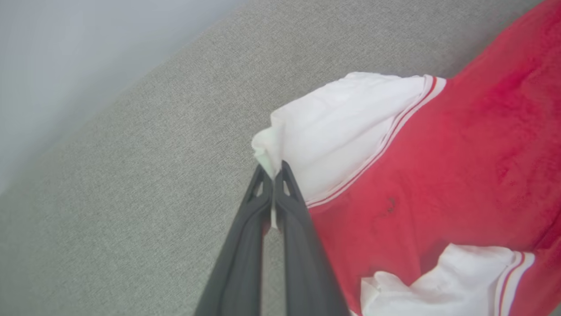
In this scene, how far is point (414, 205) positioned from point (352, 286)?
0.290ft

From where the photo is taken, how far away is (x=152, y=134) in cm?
25.0

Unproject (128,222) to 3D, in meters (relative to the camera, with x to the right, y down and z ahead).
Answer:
(-0.157, 0.067, 0.225)

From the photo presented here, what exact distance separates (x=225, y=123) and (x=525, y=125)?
0.962 ft

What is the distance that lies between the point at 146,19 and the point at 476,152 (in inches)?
19.16

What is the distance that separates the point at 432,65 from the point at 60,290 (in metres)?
0.463

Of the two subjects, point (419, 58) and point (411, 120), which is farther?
point (419, 58)

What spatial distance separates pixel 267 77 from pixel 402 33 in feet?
0.537

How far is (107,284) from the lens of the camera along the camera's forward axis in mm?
213

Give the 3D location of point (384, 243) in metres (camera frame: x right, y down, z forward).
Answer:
(0.091, 0.074, 0.189)

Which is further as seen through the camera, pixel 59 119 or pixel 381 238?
pixel 59 119

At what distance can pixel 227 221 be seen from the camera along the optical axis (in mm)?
210

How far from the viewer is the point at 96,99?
15.94 inches

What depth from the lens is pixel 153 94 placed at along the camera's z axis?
268mm

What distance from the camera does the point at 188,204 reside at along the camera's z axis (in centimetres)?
22.2

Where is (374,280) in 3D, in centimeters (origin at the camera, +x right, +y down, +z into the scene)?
(7.7, 10.0, 17.8)

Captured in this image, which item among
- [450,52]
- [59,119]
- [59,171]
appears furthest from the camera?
[59,119]

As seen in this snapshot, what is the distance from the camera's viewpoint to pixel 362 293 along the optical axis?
7.07 inches

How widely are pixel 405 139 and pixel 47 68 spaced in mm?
504

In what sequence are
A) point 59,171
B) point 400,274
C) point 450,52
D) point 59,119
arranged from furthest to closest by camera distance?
point 59,119
point 59,171
point 450,52
point 400,274

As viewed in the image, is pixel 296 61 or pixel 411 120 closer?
pixel 411 120

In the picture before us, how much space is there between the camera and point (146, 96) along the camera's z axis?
0.881 ft

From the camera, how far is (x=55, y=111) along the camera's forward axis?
0.375 m
